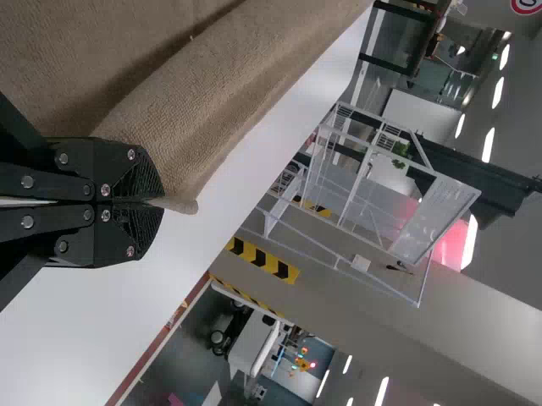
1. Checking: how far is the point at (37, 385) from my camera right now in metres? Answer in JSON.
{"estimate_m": 0.34}
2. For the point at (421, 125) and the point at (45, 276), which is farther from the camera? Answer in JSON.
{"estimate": "point at (421, 125)"}
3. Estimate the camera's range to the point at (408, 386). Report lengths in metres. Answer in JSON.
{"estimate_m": 2.63}
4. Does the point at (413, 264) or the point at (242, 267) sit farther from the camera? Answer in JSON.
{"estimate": "point at (242, 267)"}
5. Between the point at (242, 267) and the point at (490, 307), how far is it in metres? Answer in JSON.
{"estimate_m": 1.80}
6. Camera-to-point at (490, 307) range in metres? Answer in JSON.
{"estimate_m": 2.30}
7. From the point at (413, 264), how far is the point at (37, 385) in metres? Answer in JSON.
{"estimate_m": 2.02}
